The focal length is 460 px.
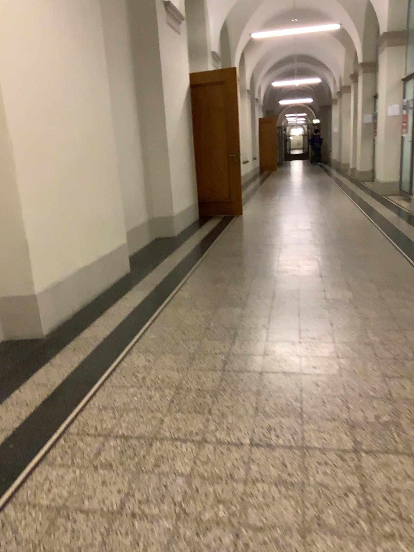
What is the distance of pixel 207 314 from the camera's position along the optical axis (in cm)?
332

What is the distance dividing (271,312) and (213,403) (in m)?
1.25

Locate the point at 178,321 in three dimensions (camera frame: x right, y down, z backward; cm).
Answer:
(-19, 36, -323)

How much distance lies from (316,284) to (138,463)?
2441 millimetres

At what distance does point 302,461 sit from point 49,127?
2.59m

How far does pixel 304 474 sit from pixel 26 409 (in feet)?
4.34

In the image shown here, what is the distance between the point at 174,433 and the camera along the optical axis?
6.32 ft

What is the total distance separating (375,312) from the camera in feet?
10.3

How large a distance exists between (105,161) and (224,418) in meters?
2.77

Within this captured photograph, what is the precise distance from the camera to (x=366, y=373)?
91.9 inches

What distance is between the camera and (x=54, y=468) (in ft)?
5.76

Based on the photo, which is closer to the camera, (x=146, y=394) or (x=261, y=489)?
(x=261, y=489)

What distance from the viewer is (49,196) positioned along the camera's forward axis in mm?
3098

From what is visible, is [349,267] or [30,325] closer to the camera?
[30,325]

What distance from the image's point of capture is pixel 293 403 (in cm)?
210

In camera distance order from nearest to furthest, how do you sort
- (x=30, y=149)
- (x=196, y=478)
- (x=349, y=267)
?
1. (x=196, y=478)
2. (x=30, y=149)
3. (x=349, y=267)

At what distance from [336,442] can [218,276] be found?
2532 millimetres

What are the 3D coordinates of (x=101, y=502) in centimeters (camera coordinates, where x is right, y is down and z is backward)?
(-36, 79, -156)

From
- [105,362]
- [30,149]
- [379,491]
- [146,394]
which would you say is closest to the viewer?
[379,491]

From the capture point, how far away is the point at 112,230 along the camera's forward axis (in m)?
4.21

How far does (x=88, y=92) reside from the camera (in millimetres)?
3701

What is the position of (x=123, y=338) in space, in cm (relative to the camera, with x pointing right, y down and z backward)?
(-54, 45, -299)
